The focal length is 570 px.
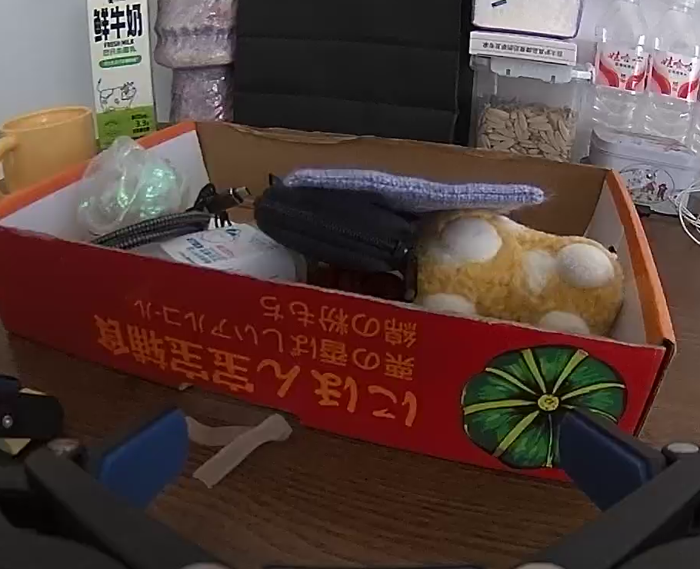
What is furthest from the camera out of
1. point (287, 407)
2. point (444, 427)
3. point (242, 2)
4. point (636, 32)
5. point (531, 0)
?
point (242, 2)

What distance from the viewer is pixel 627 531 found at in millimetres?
62

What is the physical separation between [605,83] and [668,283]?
27.2cm

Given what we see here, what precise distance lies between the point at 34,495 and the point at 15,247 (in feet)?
0.705

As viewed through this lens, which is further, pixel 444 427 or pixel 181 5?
pixel 181 5

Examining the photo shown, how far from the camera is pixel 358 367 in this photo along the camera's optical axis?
0.210 metres

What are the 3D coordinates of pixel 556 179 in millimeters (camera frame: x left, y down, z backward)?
(-142, -72, -372)

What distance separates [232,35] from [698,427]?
1.966 ft

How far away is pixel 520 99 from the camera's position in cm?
52.7

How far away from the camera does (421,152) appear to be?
1.297ft

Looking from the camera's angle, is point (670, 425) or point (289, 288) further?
point (670, 425)

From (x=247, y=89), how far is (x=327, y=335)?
1.604 feet

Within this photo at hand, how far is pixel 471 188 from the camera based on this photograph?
207 millimetres

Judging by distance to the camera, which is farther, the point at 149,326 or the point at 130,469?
the point at 149,326

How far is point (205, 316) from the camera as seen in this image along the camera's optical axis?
0.223m

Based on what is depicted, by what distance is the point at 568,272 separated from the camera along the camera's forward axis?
0.749 ft

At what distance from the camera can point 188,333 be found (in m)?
0.232

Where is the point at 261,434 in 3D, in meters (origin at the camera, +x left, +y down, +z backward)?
(0.036, 0.061, -0.225)

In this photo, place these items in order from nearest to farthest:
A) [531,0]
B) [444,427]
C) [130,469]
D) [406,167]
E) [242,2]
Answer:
[130,469]
[444,427]
[406,167]
[531,0]
[242,2]

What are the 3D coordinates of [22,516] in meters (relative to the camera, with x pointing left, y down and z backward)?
(0.052, 0.037, -0.075)

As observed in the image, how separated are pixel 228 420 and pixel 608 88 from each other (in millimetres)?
513

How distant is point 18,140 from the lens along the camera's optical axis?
1.412ft

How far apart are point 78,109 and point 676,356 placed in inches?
21.48
